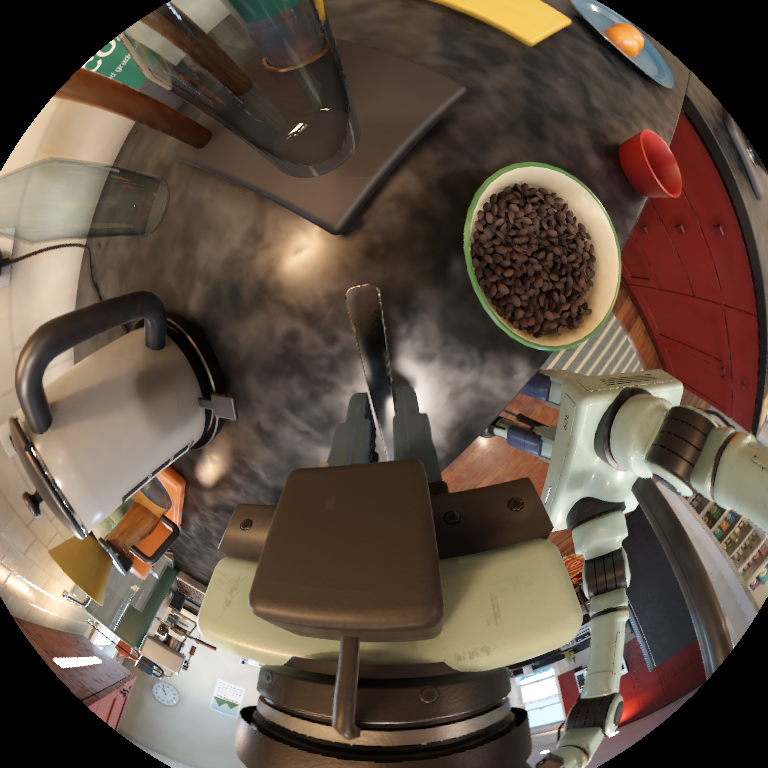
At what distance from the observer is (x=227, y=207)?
7.40 inches

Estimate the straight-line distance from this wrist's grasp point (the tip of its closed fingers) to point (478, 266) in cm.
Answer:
12.9

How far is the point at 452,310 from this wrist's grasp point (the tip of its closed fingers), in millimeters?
121

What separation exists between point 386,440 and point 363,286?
0.09 metres

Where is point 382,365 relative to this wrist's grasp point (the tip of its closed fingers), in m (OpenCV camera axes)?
(-0.002, -0.025, -0.019)

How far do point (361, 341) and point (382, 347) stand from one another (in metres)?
0.01

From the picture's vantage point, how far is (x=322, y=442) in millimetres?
284

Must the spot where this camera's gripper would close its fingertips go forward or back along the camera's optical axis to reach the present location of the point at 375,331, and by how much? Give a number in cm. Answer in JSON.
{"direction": "back", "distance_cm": 2.8}

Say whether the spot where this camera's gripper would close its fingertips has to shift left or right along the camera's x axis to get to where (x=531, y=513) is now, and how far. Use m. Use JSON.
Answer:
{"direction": "right", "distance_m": 0.037}

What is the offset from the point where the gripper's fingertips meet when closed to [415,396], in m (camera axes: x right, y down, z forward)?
(0.016, -0.008, -0.018)

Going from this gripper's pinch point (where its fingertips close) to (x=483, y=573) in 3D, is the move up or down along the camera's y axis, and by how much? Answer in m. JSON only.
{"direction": "down", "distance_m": 0.026}

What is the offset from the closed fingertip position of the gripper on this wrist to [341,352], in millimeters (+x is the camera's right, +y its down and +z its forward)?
(-41, -44, 86)

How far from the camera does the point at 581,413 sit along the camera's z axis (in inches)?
14.36

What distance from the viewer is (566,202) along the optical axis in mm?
146

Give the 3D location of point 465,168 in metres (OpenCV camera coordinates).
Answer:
(0.072, -0.191, 0.172)

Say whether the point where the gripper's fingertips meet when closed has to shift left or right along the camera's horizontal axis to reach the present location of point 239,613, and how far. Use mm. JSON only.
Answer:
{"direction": "left", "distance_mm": 36}

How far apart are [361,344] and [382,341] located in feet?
0.04

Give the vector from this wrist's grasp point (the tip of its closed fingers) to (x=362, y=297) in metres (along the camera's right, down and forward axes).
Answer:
(-0.011, -0.057, -0.035)

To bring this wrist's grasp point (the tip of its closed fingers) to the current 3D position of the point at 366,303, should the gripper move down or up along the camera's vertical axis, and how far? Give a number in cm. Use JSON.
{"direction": "up", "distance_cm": 5.4}

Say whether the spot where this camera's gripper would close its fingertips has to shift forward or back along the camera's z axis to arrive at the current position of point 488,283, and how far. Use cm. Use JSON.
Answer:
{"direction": "forward", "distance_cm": 2.0}
